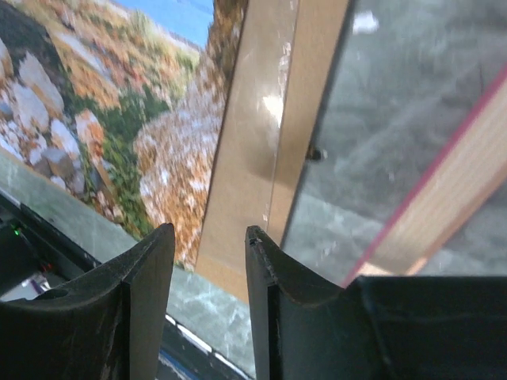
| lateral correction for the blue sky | left |
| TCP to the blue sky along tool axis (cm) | 7.8 |
